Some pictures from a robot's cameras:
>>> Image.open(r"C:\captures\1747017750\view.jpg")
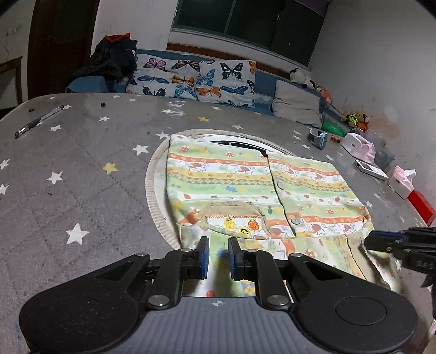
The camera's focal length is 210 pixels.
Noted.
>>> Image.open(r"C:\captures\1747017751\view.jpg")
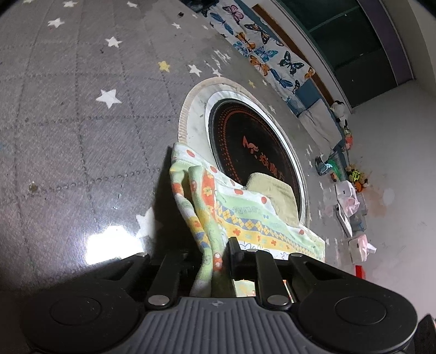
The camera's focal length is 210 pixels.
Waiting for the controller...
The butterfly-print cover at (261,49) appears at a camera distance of 1552 mm.
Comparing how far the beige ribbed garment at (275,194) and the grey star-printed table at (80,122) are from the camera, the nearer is the grey star-printed table.
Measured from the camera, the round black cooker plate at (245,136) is 312 mm away.
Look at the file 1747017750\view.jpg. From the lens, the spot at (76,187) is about 196 mm away.
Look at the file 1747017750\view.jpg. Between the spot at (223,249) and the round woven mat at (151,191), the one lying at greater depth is the round woven mat at (151,191).
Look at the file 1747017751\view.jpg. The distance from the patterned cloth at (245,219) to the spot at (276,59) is 1890 mm.
